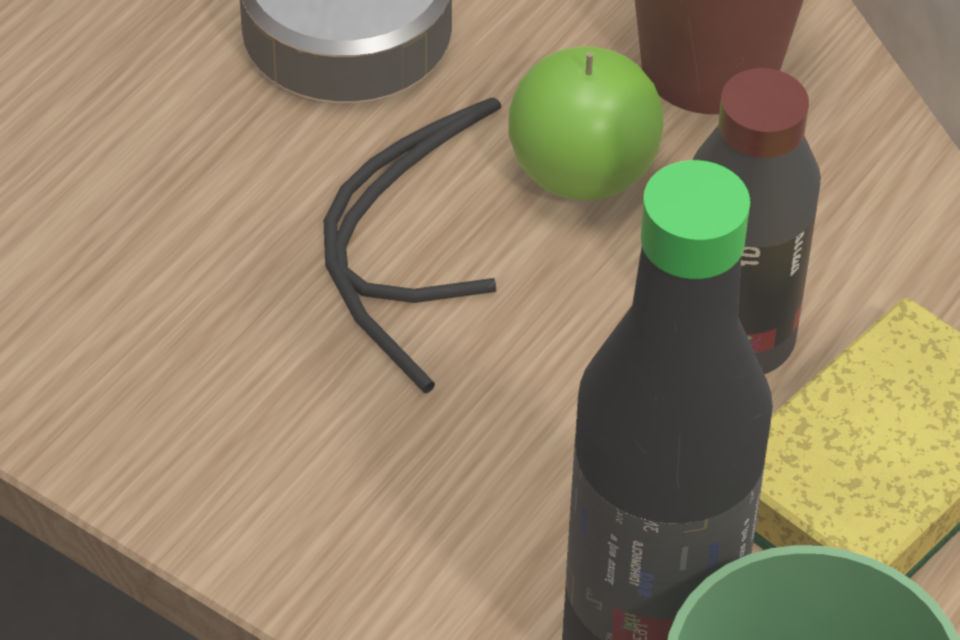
The bottle at <668, 420> appears at a camera distance of 877 mm.
Point <763, 217> appears at a camera distance of 1020 mm.
The sponge at <871, 447> appears at a camera distance of 1032 mm.
Point <790, 137> appears at a camera distance of 1002 mm.
Point <244, 78> appears at a camera distance of 1181 mm.
